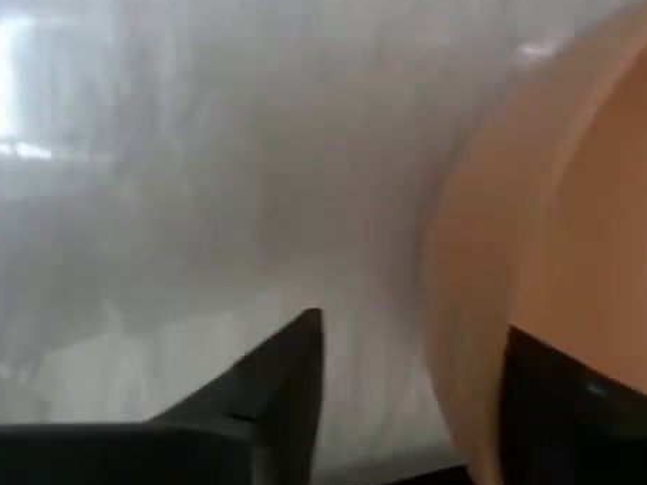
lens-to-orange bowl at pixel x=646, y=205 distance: 0.155 metres.
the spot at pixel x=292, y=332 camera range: 0.092 metres.
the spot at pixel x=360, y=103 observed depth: 0.131 metres.
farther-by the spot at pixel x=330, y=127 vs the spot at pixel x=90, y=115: 0.021 metres.
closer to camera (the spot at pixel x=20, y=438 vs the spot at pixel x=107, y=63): The spot at pixel x=20, y=438.
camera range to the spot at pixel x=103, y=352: 0.125 metres.
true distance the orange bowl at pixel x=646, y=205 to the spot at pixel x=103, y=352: 0.180 metres.
